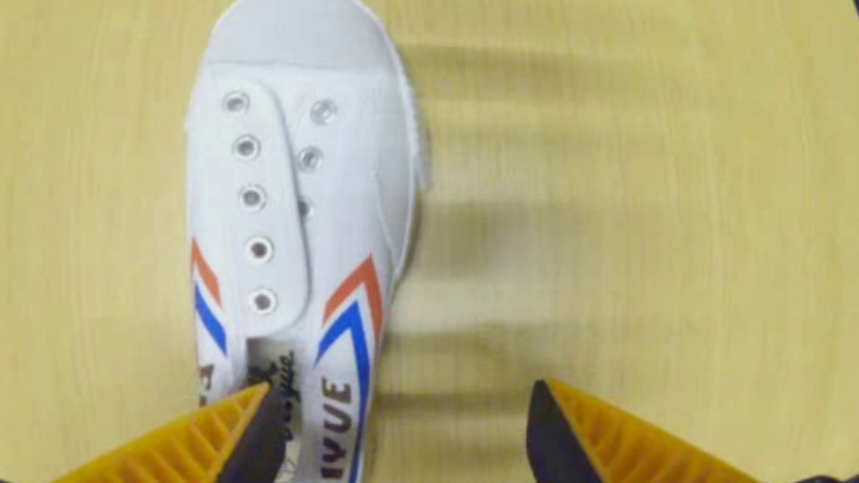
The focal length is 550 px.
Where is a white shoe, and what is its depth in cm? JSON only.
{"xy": [301, 213], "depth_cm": 16.7}
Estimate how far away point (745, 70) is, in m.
0.220
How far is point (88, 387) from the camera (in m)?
0.187
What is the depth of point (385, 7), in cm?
21.8
